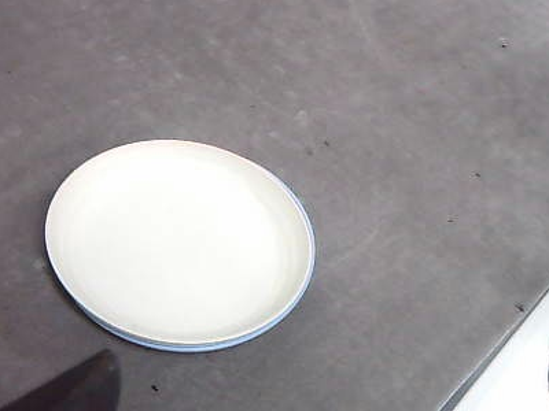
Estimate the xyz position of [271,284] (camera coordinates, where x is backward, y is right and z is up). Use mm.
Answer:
(-510, -3, -65)

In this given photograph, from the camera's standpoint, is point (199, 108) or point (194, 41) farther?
point (194, 41)

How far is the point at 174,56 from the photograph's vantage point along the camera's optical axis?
68.4 centimetres

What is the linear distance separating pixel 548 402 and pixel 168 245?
0.336 m

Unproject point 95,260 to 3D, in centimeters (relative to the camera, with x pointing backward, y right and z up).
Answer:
(-50.2, -13.8, -4.3)

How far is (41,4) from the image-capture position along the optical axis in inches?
27.54

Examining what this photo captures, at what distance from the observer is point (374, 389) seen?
475mm

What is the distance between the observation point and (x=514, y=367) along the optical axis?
1.655 ft

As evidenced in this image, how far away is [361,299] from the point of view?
525 mm

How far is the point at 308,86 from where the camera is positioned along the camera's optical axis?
692 mm

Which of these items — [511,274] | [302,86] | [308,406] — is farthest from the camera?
[302,86]

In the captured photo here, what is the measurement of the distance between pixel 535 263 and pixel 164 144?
369 millimetres

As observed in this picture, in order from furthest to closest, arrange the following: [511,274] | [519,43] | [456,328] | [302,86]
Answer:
1. [519,43]
2. [302,86]
3. [511,274]
4. [456,328]

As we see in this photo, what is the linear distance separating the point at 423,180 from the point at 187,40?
0.303 m

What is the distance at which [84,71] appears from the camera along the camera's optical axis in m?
0.647

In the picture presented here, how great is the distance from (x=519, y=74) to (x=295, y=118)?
327mm

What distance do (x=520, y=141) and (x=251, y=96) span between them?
0.311 m

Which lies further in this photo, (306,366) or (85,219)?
(85,219)

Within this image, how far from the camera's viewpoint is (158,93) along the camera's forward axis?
2.113 feet

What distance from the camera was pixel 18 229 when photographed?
51.9 cm

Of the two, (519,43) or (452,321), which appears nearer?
(452,321)

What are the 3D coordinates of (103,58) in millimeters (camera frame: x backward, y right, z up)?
(-663, -173, 151)

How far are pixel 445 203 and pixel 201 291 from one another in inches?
10.44
